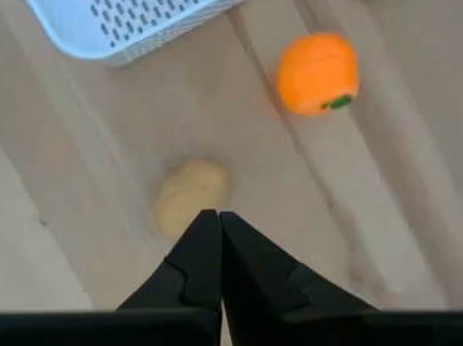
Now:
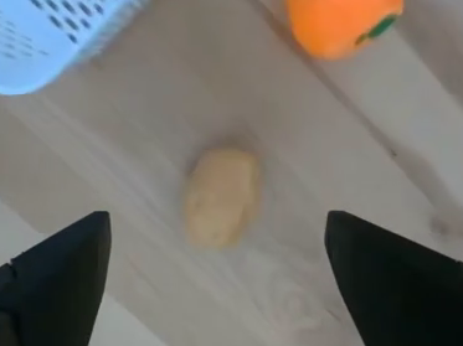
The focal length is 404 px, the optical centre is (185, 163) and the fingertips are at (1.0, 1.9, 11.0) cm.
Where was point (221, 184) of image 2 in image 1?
[193, 186]
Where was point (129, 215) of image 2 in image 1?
[106, 189]
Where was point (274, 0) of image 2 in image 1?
[270, 64]
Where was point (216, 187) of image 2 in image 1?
[188, 188]
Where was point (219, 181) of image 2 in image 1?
[192, 184]
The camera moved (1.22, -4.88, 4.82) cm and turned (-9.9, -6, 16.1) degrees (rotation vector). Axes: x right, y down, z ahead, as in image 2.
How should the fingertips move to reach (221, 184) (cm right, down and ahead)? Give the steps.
Match in image 1: (193, 186)
Lens distortion: small
Corrected for the turn = (193, 186) rotated by (9.9, 6, -16.1) degrees = (232, 108)
Disparity in y = 108 - 184 = -76 px
Pixels from centre = 108 - 163 = -55 px
Depth = (focal length · move down - pixels from centre · move ahead) / disparity = (404 · (-4.88) - (-55) · 4.82) / (-76) = (-1971.52 - (-265.1)) / (-76) = -1706.42 / (-76) = 22.5 cm
Right of the camera = (x - centre x) · depth / focal length = (221 - 185) · 22.5 / 404 = 2.0 cm
Down from the camera = (y - centre y) · depth / focal length = (184 - 163) · 22.5 / 404 = 1.2 cm
From the fingertips = (right, down, depth) - fingertips = (2.0, 1.2, 22.5) - (1.0, 1.9, 11.0) = (1.0, -0.7, 11.5) cm
Is that point where the fingertips would close? no
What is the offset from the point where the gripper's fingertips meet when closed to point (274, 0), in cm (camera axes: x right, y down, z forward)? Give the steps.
Match in image 1: (270, 64)
Lens distortion: small
Corrected for the turn = (270, 64) rotated by (9.9, 6, -16.1) degrees = (278, -45)
Disparity in y = -45 - 0 = -45 px
Pixels from centre = -45 - 163 = -208 px
Depth = (focal length · move down - pixels from centre · move ahead) / disparity = (404 · (-4.88) - (-208) · 4.82) / (-45) = (-1971.52 - (-1002.56)) / (-45) = -968.96 / (-45) = 21.5 cm
Right of the camera = (x - centre x) · depth / focal length = (274 - 185) · 21.5 / 404 = 4.7 cm
Down from the camera = (y - centre y) · depth / focal length = (0 - 163) · 21.5 / 404 = -8.7 cm
From the fingertips = (right, down, depth) - fingertips = (4.7, -8.7, 21.5) - (1.0, 1.9, 11.0) = (3.7, -10.6, 10.5) cm
Is that point where the fingertips would close? no
